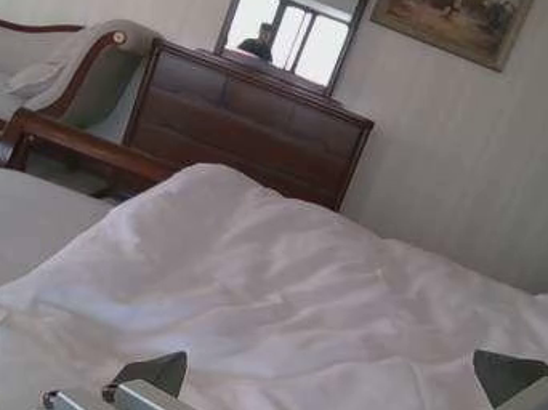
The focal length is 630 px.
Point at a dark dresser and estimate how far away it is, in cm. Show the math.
Pixel: (207, 108)
Opposite edges: (139, 93), (360, 154)
Size in the image = √((360 − 139)² + (154 − 93)²) = 229 px
Physical size ≈ 113.7 cm
Depth = focal length × physical size ÷ size in the image = 630 × 113.7 ÷ 229 = 312.8 cm
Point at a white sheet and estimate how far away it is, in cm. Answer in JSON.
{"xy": [306, 316], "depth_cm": 88.7}
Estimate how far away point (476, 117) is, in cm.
362.6
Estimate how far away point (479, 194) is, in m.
3.71
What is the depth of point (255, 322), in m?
0.80
